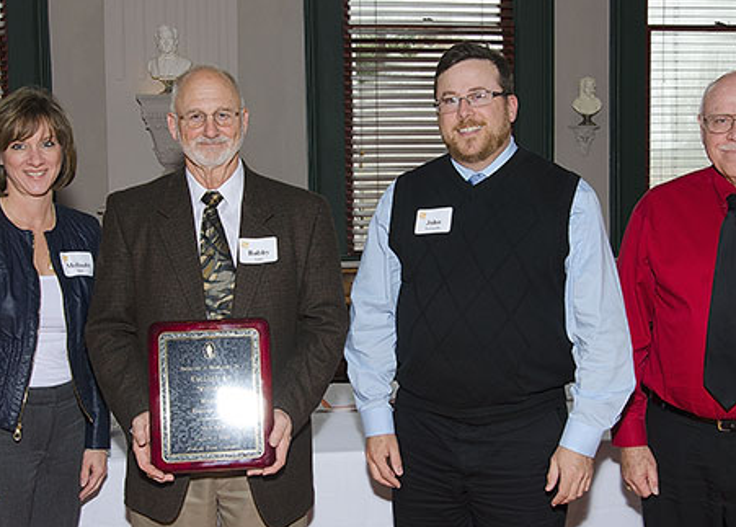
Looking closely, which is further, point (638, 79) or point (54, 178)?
point (638, 79)

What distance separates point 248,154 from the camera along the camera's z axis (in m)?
5.58

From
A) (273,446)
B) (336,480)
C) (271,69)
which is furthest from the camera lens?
(271,69)

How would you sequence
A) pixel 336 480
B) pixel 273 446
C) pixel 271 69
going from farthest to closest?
pixel 271 69, pixel 336 480, pixel 273 446

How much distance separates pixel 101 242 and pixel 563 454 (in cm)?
108

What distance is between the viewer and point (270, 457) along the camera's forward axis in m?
1.88

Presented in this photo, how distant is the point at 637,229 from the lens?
210 cm

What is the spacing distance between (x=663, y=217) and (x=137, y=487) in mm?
1295

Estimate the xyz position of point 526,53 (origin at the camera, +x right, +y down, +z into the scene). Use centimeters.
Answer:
(99, -132, 579)

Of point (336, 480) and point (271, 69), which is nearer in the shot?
point (336, 480)

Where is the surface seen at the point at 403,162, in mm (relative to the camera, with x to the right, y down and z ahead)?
(226, -633, 5796)

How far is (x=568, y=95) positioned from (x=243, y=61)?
6.68 feet

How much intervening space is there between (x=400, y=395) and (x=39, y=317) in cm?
82

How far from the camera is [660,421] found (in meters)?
2.03

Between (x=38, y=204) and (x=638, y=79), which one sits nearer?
(x=38, y=204)

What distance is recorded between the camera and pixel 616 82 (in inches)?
231

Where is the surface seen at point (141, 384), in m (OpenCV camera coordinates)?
(-0.47, 0.25, 1.93)

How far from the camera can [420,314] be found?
2.03 meters

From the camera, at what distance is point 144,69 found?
17.6 feet

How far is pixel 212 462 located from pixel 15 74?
430 cm

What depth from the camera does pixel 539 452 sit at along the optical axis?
1.95m

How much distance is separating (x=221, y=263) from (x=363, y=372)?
0.42 meters

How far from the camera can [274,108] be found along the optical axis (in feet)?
18.4
